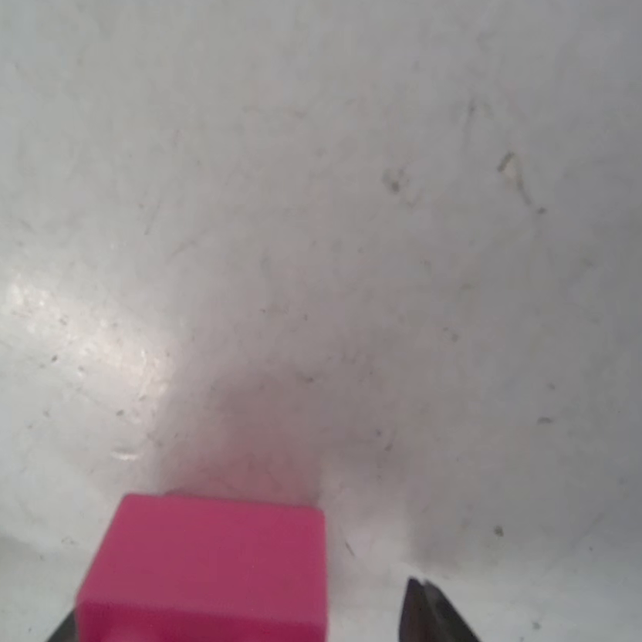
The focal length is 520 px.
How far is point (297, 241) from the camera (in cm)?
8.4
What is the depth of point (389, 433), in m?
0.095
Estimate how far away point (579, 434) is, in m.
0.092
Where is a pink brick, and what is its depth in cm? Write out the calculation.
Pixel: (203, 608)
Endpoints: (79, 639), (325, 639)
Size in pixels = 325 - 79 = 246 px
Physical size ≈ 3.2 cm
Depth = focal length · physical size / size in pixels = 520 · 3.2 / 246 = 6.8 cm
